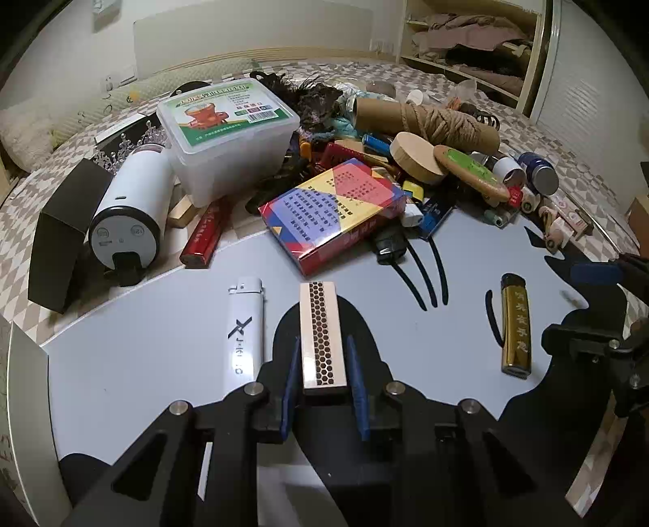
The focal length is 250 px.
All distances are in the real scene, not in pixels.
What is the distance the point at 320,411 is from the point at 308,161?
0.210 m

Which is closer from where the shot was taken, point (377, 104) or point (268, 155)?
point (268, 155)

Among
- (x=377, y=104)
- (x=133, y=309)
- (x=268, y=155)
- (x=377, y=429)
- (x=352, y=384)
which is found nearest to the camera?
(x=377, y=429)

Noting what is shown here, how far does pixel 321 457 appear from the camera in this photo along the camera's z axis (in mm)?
94

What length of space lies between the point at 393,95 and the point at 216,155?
34.2cm

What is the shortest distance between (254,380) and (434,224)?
0.563 ft

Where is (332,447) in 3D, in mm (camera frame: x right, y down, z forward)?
(5, 79, 97)

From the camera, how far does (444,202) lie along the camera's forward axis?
0.682 feet

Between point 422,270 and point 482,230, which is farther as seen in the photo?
point 482,230

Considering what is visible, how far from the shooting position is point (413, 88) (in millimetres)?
611

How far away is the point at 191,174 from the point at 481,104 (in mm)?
1064

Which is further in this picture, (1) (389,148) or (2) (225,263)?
(1) (389,148)

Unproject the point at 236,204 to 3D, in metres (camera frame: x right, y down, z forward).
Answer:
(-0.075, -0.066, 0.205)

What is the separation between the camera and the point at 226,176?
17.3 cm

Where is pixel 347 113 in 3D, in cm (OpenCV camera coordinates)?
(3.6, -22.7, 28.9)

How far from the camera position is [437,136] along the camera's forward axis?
0.234 m

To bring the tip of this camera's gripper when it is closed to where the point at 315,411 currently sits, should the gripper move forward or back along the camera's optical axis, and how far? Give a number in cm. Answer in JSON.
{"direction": "back", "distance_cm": 2.3}

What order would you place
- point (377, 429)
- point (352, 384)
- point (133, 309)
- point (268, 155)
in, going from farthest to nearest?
point (268, 155), point (133, 309), point (352, 384), point (377, 429)

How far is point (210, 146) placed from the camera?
0.448ft

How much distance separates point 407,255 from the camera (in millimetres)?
172

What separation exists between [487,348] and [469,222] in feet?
0.423

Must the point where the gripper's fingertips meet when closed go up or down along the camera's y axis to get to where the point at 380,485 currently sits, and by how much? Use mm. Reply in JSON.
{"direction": "down", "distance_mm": 61}

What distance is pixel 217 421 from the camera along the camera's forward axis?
6.1 centimetres

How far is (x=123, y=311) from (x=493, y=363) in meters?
0.249

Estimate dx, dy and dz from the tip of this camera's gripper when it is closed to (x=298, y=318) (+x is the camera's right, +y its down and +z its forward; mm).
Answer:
(-13, -12, 8)

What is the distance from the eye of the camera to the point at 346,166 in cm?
17.8

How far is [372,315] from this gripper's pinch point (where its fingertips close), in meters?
0.034
